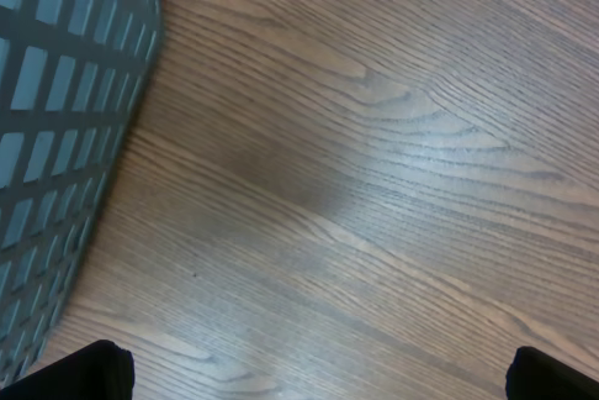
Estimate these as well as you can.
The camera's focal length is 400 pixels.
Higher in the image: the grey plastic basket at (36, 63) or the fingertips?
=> The grey plastic basket at (36, 63) is higher in the image.
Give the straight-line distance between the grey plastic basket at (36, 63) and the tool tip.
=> My estimate: 16.3 cm.
